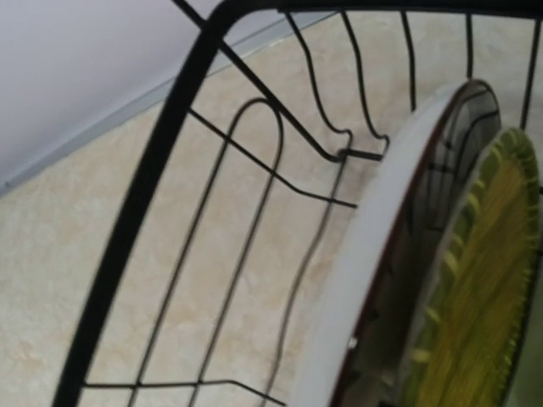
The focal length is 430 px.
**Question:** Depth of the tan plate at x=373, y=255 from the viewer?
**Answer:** 7.9 cm.

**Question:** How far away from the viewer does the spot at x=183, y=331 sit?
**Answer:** 32.8 cm.

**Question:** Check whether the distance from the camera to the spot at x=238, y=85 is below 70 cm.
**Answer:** Yes.

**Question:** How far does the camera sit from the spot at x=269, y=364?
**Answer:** 29.0 cm.

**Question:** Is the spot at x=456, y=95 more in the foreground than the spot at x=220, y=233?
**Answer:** Yes.

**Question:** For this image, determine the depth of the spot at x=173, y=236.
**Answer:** 36.0 cm.

